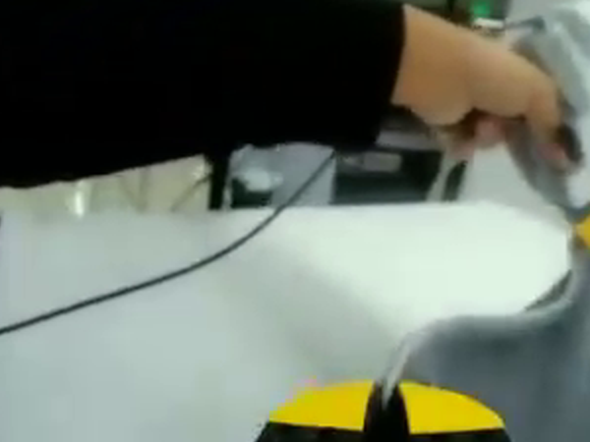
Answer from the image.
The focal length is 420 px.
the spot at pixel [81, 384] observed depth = 27.3 centimeters.
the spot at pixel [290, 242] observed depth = 60.5 centimeters.
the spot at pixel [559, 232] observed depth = 93.4 centimeters.
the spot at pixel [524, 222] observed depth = 97.0 centimeters.
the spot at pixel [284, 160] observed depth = 261.2 centimeters.
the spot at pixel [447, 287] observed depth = 54.3 centimeters.
